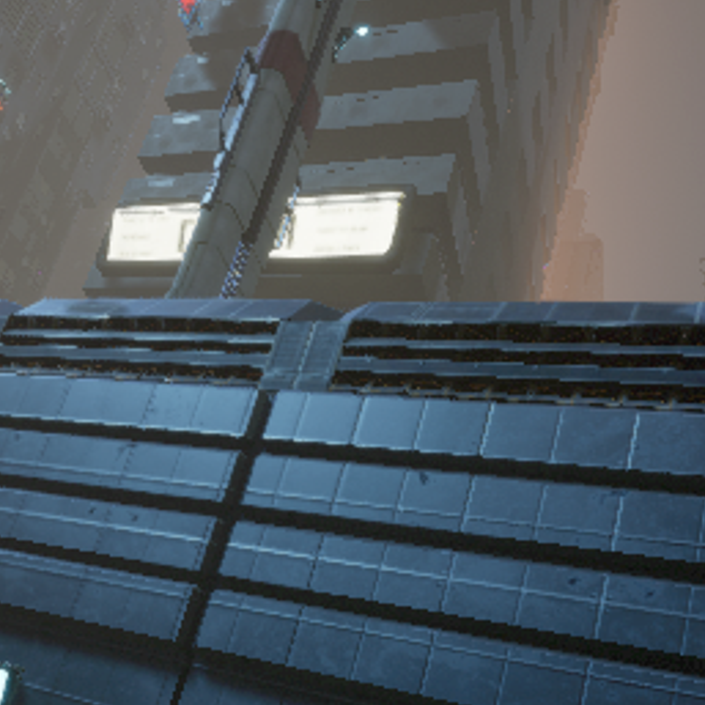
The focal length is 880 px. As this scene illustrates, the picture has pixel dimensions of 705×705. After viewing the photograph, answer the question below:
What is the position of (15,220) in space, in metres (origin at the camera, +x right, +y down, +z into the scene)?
(-19.17, -7.32, 50.11)

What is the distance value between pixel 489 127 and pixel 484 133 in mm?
2076

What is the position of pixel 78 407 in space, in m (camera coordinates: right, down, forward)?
(-3.93, 0.77, 12.29)

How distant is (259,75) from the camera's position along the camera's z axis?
19672 mm

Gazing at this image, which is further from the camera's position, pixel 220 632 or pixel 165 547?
pixel 165 547

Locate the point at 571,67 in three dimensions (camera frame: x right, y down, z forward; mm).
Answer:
(9638, -12531, 48169)

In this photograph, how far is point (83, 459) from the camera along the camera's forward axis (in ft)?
38.4

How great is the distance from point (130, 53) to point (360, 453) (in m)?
58.5

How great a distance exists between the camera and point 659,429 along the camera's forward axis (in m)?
9.98

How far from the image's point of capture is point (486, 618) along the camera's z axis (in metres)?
9.12

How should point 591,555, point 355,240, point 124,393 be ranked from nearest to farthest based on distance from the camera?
point 591,555 → point 124,393 → point 355,240

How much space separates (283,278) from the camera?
29.1 metres

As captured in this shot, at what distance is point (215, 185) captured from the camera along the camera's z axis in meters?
18.1

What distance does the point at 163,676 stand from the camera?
32.0 feet

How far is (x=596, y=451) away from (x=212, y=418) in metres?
4.66

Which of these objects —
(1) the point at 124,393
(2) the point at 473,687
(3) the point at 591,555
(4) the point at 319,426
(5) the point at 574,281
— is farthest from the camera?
(5) the point at 574,281

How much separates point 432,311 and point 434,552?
3.98 metres

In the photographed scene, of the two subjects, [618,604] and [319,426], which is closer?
[618,604]

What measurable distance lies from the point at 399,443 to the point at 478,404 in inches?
38.7

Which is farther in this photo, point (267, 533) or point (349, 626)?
point (267, 533)

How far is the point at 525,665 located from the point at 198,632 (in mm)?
3645

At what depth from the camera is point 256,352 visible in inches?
509

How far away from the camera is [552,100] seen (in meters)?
44.8
